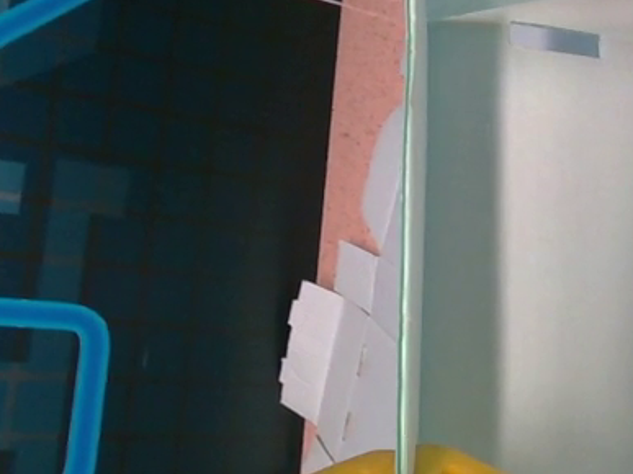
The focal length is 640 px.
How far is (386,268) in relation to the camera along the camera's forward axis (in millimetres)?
371

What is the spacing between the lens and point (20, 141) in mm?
442

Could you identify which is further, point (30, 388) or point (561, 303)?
point (30, 388)

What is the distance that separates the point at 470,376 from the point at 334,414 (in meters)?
0.300

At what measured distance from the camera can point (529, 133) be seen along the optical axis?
0.474ft

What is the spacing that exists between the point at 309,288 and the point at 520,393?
321 millimetres

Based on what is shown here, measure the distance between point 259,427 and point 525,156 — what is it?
1.222 ft

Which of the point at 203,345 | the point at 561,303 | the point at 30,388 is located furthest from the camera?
the point at 203,345

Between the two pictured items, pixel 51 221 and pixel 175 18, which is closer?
pixel 51 221

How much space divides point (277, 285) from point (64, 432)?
6.70 inches

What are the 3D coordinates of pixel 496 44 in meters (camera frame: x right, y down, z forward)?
(0.042, -0.045, 0.146)

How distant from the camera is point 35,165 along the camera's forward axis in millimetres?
443

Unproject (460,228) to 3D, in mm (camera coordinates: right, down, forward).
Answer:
(32, -2, 140)

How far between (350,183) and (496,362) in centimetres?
32.4

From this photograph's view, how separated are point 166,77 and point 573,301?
396 mm

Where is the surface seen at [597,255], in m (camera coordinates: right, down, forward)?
(0.065, 0.004, 0.141)

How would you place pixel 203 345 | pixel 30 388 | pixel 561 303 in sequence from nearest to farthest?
pixel 561 303 < pixel 30 388 < pixel 203 345

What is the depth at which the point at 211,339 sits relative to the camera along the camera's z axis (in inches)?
18.34

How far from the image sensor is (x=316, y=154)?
504 mm

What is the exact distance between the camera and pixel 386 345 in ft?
1.184

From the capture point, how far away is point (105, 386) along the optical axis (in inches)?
17.38

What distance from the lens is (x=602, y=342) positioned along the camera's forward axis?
137 millimetres

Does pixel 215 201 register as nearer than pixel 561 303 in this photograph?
No
